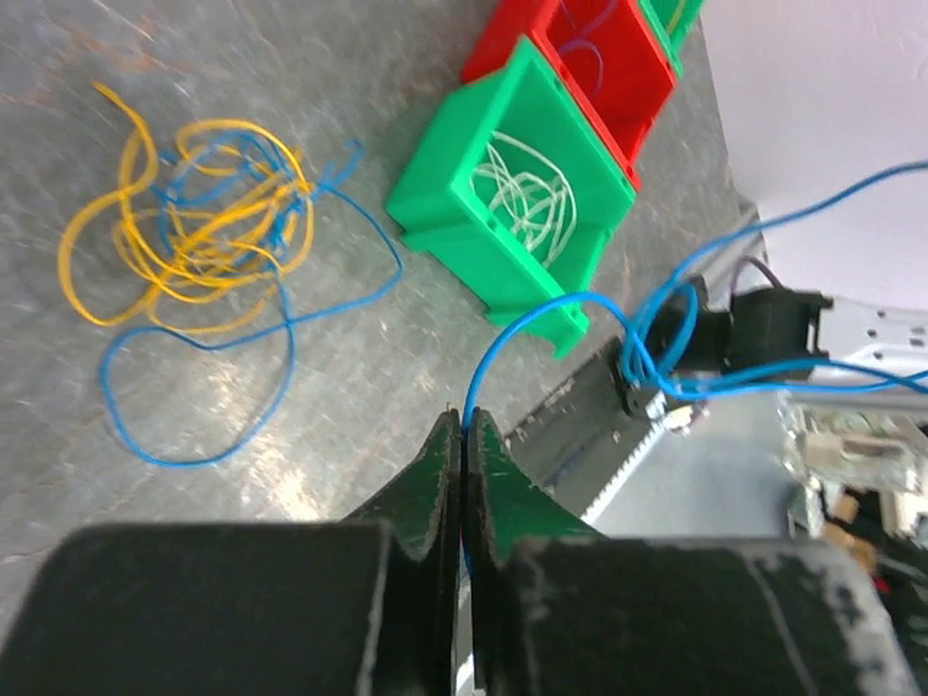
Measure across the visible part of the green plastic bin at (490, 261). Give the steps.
True size ≈ 13.2 cm
Edge pixels: (436, 257), (593, 133)
Apparent size = √((593 - 436)² + (257 - 133)²) = 200 px
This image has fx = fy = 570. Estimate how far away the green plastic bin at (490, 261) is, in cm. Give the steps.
Distance from the camera = focal length · true size / apparent size = 570 · 13.2 / 200 = 37.6 cm
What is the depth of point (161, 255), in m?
0.271
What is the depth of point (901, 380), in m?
0.446
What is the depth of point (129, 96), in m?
0.261
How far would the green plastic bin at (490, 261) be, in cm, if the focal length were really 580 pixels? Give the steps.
Distance from the camera = focal length · true size / apparent size = 580 · 13.2 / 200 = 38.3 cm
